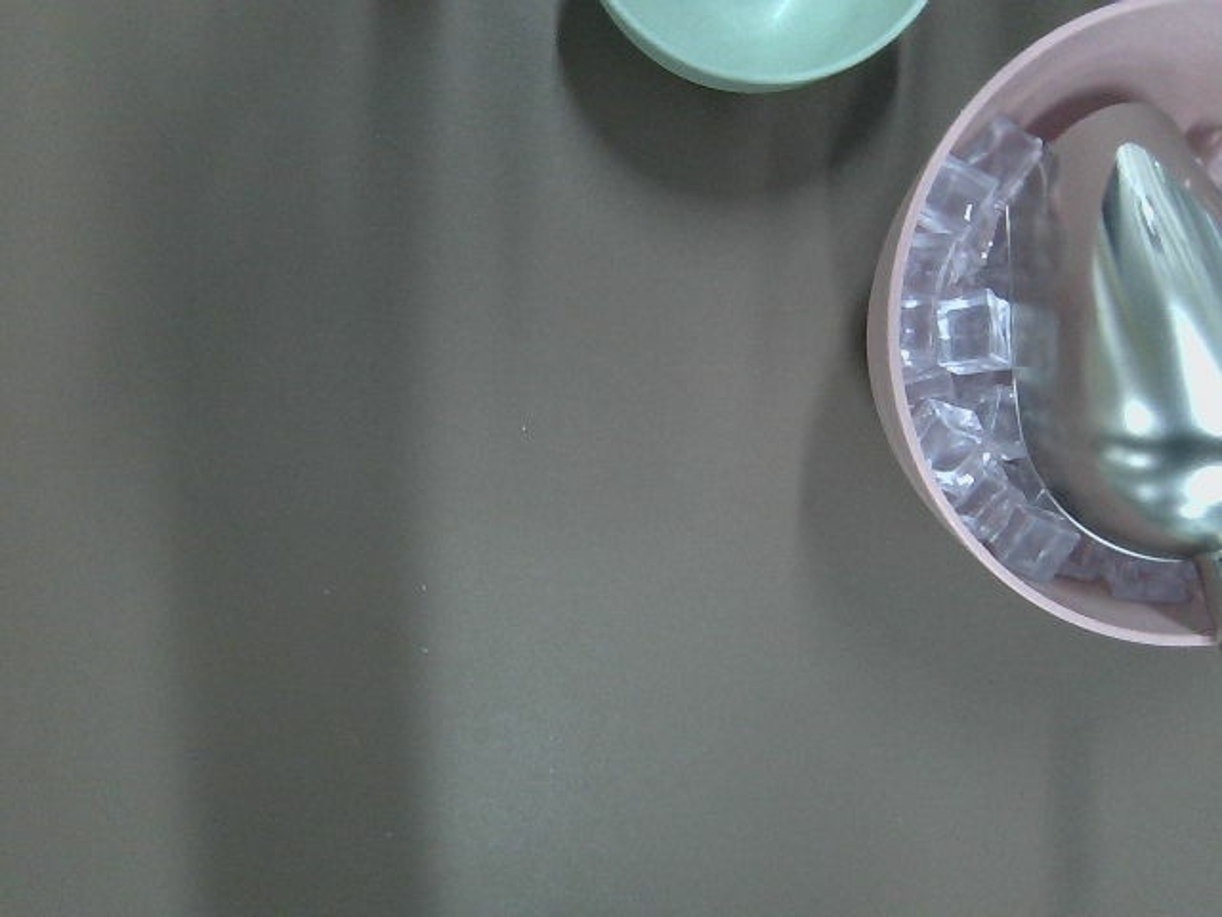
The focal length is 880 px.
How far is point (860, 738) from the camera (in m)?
0.364
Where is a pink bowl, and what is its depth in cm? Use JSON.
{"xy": [1135, 48], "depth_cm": 27.8}
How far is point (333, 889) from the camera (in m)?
0.351
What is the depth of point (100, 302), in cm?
33.1
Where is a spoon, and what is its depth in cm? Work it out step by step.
Pixel: (1117, 352)
Edge pixels: (1117, 106), (1117, 547)
Span in pixels = 547 − 106 = 441 px
Physical span ≈ 14.5 cm
Distance = focal length × physical span ÷ span in pixels = 880 × 14.5 ÷ 441 = 28.9 cm
